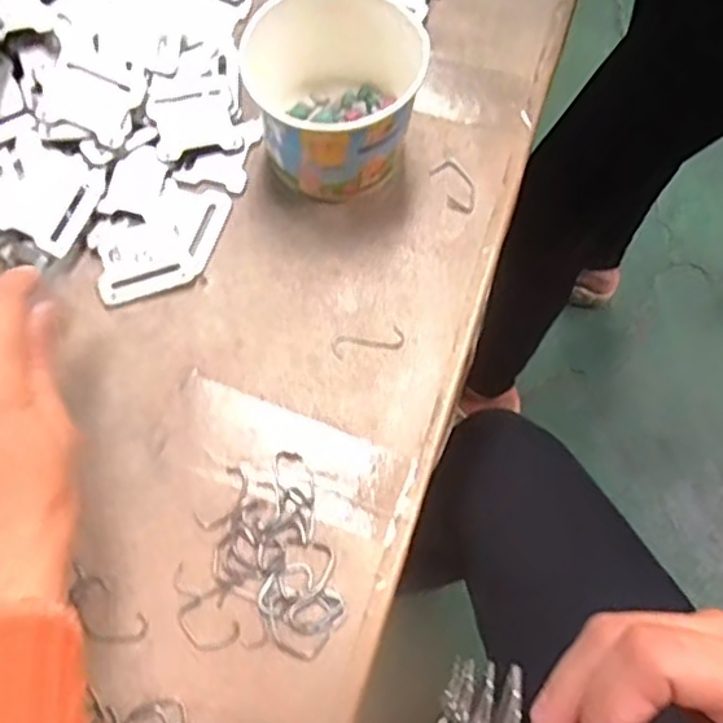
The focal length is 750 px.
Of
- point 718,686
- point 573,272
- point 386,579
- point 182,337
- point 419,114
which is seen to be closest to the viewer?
point 718,686

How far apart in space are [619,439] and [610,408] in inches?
2.09

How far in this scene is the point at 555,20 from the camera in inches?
18.80

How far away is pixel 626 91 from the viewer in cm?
69.2

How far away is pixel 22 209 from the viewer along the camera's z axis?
0.41 meters

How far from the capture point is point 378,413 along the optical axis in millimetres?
386

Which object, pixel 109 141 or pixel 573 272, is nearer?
pixel 109 141

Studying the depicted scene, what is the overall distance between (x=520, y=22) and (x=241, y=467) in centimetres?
32.9

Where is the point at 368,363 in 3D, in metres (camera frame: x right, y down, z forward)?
(0.004, 0.001, 0.397)

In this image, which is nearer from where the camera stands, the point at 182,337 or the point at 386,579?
the point at 386,579

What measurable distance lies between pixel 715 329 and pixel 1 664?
4.154 ft

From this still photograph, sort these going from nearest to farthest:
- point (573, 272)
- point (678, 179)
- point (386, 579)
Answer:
point (386, 579) < point (573, 272) < point (678, 179)

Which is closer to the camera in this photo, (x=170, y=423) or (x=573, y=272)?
(x=170, y=423)

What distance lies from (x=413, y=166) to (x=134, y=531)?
25.4cm

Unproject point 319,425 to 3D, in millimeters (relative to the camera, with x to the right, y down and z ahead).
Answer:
(-21, 32, 377)

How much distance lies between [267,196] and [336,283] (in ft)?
0.23

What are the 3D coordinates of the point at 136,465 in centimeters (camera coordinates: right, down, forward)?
(-11.2, 5.2, 37.4)

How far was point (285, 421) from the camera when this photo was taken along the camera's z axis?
1.241ft

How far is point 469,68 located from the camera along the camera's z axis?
0.47 m

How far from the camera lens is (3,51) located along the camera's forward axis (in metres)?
0.42

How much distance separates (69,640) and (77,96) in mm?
295

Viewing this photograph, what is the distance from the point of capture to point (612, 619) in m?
0.23

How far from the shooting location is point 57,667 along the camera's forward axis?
0.26 metres
